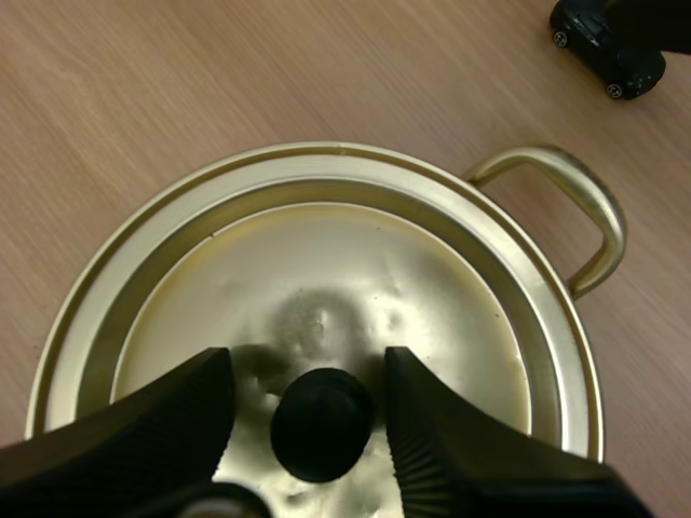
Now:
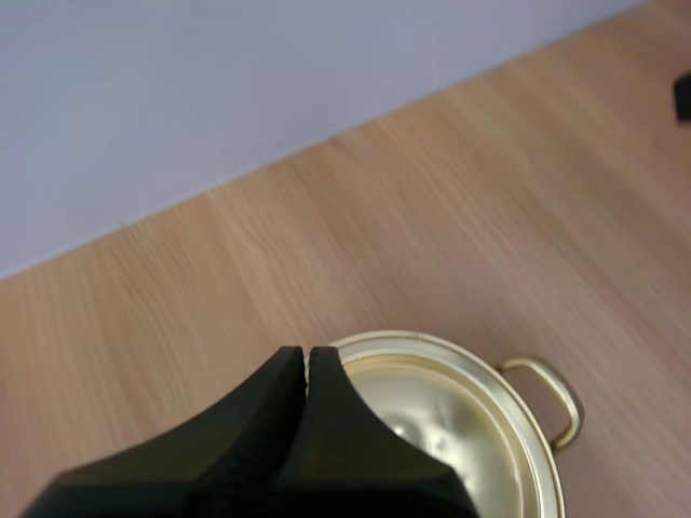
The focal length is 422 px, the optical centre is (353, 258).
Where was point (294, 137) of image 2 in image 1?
out of view
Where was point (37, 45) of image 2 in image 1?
out of view
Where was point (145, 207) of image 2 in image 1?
out of view
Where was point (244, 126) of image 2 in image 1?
out of view
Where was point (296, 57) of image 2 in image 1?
out of view
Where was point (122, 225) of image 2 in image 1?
out of view
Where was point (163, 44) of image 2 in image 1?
out of view
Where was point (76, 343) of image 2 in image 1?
out of view
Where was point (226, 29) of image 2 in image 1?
out of view
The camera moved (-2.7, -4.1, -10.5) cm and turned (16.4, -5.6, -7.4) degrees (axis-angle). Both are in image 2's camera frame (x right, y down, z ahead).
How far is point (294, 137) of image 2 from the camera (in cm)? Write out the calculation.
In image 1: out of view, so can't triangulate
Depth by eye ~ 39.8 cm
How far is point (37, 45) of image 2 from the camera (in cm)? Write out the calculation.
In image 1: out of view, so can't triangulate
Depth by eye ~ 23.1 cm
